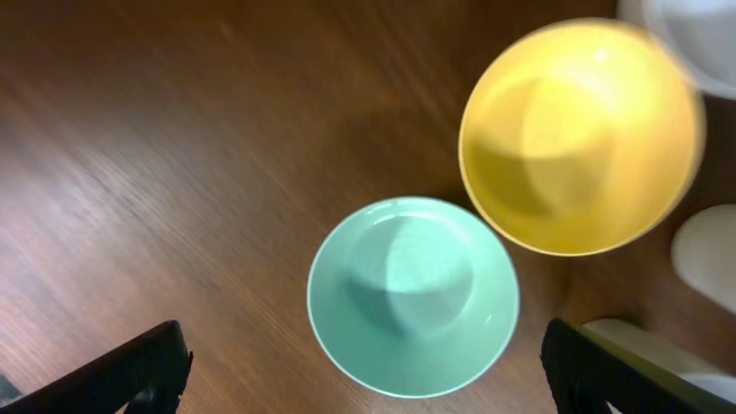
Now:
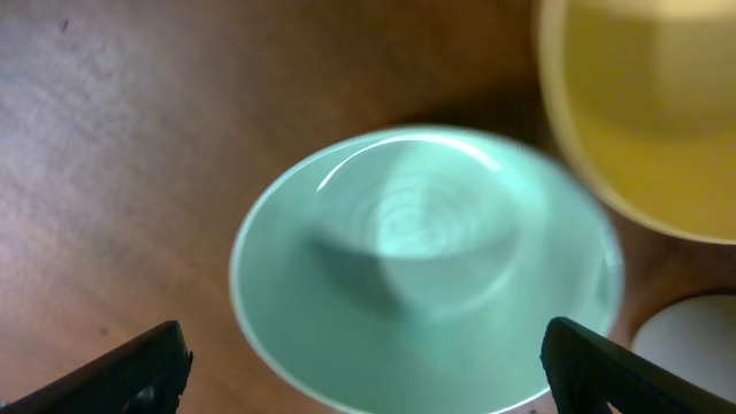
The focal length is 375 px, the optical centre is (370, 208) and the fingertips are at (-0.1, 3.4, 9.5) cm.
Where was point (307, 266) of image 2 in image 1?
[343, 296]
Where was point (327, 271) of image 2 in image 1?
[355, 301]
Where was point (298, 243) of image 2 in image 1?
[339, 280]
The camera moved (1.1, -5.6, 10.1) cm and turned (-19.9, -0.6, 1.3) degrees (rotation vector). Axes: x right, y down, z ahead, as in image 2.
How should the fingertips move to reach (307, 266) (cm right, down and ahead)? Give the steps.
Same point in image 1: (343, 296)
Lens distortion: small
Without the rotation = (343, 296) rotated by (19.9, 0.6, -1.3) degrees = (348, 165)
Parallax in y = 165 - 266 = -101 px
Pixels from centre = 165 - 208 = -43 px
Depth = (focal length * move down - pixels from centre * move ahead) / parallax = (375 * (-5.6) - (-43) * 10.1) / (-101) = (-2100 - (-434.3)) / (-101) = -1665.7 / (-101) = 16.5 cm
Right of the camera = (x - centre x) * depth / focal length = (307 - 370) * 16.5 / 375 = -2.8 cm
Down from the camera = (y - centre y) * depth / focal length = (266 - 208) * 16.5 / 375 = 2.6 cm
Offset = (right, down, depth) - fingertips = (-2.8, 2.6, 16.5) - (-0.1, 3.4, 9.5) = (-2.7, -0.8, 7.0) cm
Between the fingers? no
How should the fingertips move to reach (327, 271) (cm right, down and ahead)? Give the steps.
Same point in image 1: (355, 301)
Lens distortion: small
Without the rotation = (355, 301) rotated by (19.9, 0.6, -1.3) degrees = (360, 169)
Parallax in y = 169 - 271 = -102 px
Pixels from centre = 169 - 208 = -39 px
Depth = (focal length * move down - pixels from centre * move ahead) / parallax = (375 * (-5.6) - (-39) * 10.1) / (-102) = (-2100 - (-393.9)) / (-102) = -1706.1 / (-102) = 16.7 cm
Right of the camera = (x - centre x) * depth / focal length = (327 - 370) * 16.7 / 375 = -1.9 cm
Down from the camera = (y - centre y) * depth / focal length = (271 - 208) * 16.7 / 375 = 2.8 cm
Offset = (right, down, depth) - fingertips = (-1.9, 2.8, 16.7) - (-0.1, 3.4, 9.5) = (-1.8, -0.6, 7.2) cm
Between the fingers? no
